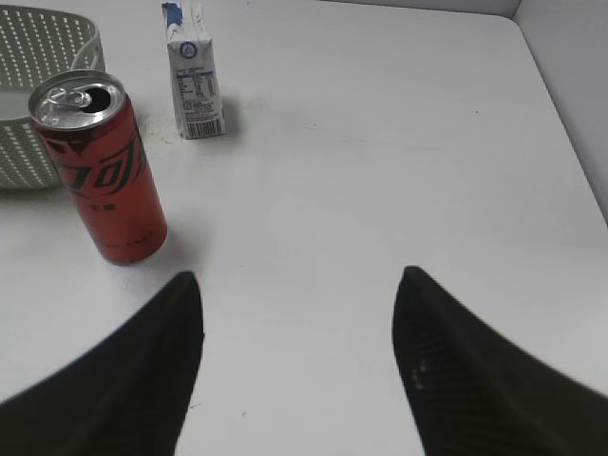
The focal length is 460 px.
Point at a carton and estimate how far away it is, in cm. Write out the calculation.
Position in the image: (194, 84)
Edge pixels: (170, 72), (214, 65)
Size in pixels = √((214 - 170)² + (72 - 65)²) = 45 px
True size ≈ 3.7 cm
Distance = focal length × true size / size in pixels = 460 × 3.7 / 45 = 37.8 cm
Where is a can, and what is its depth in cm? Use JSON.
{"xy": [103, 169], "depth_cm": 28.8}
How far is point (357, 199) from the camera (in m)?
0.421
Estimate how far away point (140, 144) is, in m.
0.308
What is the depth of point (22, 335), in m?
0.329
